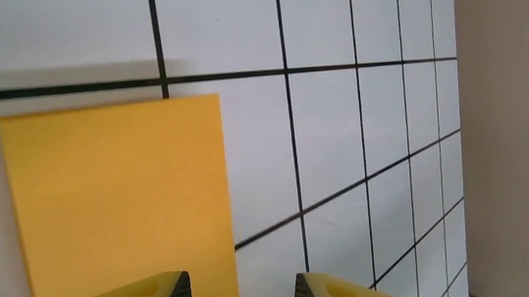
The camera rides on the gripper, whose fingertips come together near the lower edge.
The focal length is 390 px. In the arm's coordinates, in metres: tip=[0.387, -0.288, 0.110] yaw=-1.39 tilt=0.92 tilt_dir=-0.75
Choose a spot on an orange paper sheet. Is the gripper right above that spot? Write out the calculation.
Orange paper sheet: at (120, 189)
Where the gripper would land: (87, 241)
Gap right in the image ≈ 0.014 m
Gap up in the image ≈ 0.020 m
Image right, in the arm's axes = (cos(yaw), sin(yaw)) = (cos(-1.39), sin(-1.39)) = (0.180, -0.984)
Image up, in the arm's axes = (-sin(yaw), cos(yaw)) = (0.984, 0.180)
Move = gap right × image right + gap up × image up = 0.014 × (0.180, -0.984) + 0.020 × (0.984, 0.180) = (0.022, -0.010) m
New position = tip + move = (0.387, -0.288) + (0.022, -0.010) = (0.409, -0.298) m
Length of the move = √(0.022² + (-0.010)²) = 0.024 m
Lined up (within 0.02 m)? 0.024 ≥ 0.02, so no
